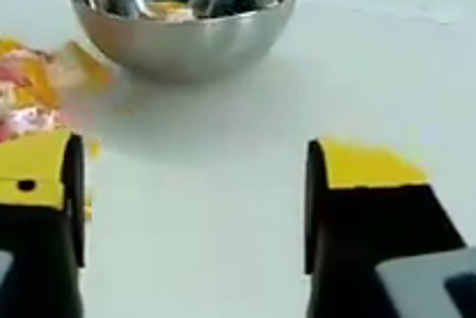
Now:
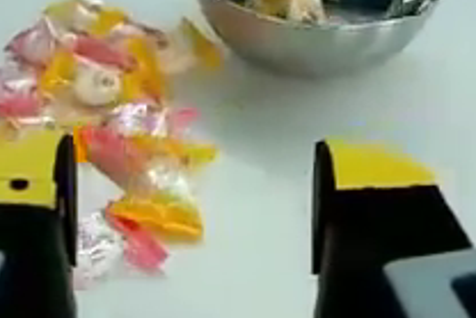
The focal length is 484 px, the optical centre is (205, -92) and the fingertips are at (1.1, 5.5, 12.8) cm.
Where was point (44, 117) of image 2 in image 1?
out of view
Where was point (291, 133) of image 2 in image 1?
[175, 133]
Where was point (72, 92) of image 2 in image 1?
out of view
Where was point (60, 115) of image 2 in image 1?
out of view
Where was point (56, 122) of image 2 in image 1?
out of view
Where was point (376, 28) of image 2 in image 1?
[236, 21]
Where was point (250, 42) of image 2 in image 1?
[124, 47]
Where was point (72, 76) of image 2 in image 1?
out of view
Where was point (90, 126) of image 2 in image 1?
out of view
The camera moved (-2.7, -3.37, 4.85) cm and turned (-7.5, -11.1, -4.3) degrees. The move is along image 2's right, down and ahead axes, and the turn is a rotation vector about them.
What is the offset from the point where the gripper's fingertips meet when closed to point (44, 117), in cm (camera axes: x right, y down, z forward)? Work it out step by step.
Match in image 1: out of view, so can't triangulate
Estimated depth ≈ 28.0 cm
Right of the camera ≈ -10.4 cm
Down from the camera ≈ 13.6 cm
Offset = (right, down, depth) - fingertips = (-10.4, 13.6, 28.0) - (1.1, 5.5, 12.8) = (-11.5, 8.1, 15.2) cm
Would the fingertips close on that exact spot? no
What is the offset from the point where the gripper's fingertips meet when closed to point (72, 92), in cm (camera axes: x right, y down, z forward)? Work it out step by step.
Match in image 1: out of view, so can't triangulate
Estimated depth ≈ 31.3 cm
Right of the camera ≈ -9.4 cm
Down from the camera ≈ 13.0 cm
Offset = (right, down, depth) - fingertips = (-9.4, 13.0, 31.3) - (1.1, 5.5, 12.8) = (-10.5, 7.5, 18.5) cm
Would the fingertips close on that exact spot? no
